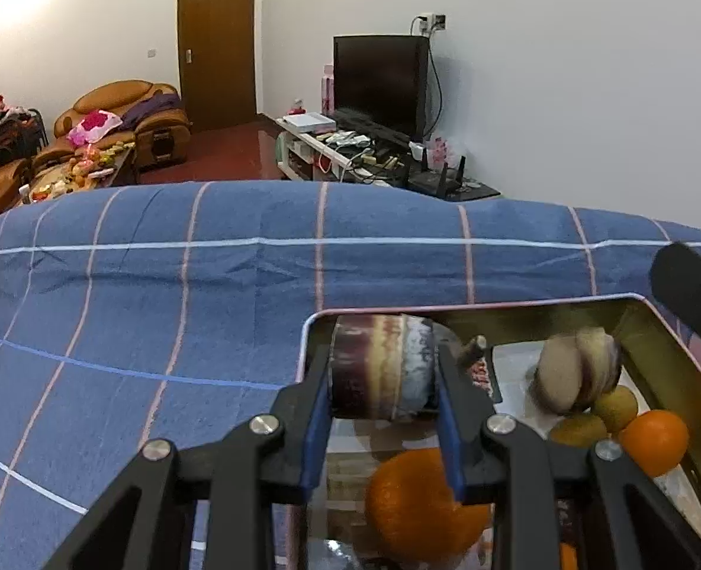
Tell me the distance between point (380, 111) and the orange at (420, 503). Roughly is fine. around 1656 millimetres
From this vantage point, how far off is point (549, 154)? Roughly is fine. around 986 millimetres
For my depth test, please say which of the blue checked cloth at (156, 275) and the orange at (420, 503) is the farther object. the blue checked cloth
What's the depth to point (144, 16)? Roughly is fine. around 2599 millimetres
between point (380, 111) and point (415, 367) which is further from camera point (380, 111)
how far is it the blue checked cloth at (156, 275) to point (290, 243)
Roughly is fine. around 96 millimetres
